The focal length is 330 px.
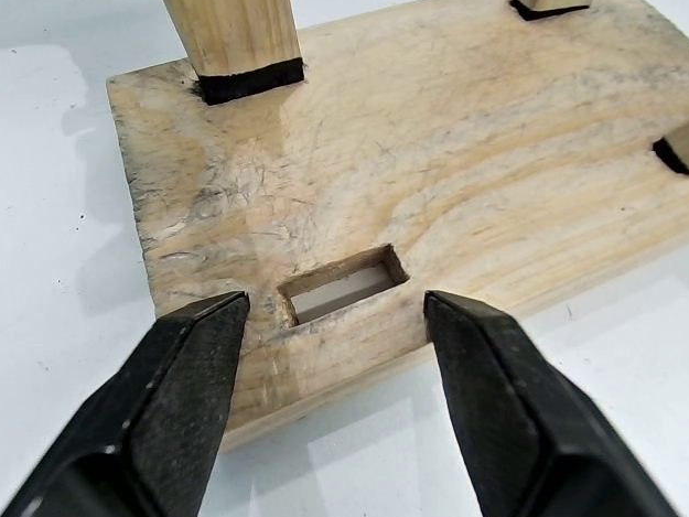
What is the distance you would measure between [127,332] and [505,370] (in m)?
0.131

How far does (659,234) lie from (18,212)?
10.00 inches

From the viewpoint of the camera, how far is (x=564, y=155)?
13.0cm

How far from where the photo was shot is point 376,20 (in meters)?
0.169

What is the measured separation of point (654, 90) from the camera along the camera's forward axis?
14.7 cm

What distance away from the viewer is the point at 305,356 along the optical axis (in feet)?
0.310

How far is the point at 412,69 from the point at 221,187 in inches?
3.85

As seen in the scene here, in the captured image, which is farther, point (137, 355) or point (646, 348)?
point (646, 348)

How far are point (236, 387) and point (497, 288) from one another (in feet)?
0.274

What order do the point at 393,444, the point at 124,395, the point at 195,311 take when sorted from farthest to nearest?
the point at 393,444 > the point at 195,311 > the point at 124,395

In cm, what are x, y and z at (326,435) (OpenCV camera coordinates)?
(-0.6, 6.1, 11.1)

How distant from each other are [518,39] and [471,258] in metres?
0.121

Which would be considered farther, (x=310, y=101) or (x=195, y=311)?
(x=310, y=101)

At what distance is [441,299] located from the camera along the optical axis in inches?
3.45

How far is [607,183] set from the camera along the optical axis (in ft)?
0.409

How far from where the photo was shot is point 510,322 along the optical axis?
0.229 feet

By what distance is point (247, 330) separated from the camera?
0.098 metres

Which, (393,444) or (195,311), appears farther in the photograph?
(393,444)

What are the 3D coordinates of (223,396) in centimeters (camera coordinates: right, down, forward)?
(-2.9, 3.3, 7.8)

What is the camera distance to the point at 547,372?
5.9 cm

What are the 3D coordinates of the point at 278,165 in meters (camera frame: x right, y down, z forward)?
(-0.025, -0.034, 0.127)

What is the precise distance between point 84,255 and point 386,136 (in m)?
0.133

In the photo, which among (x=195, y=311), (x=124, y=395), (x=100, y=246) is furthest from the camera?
(x=100, y=246)
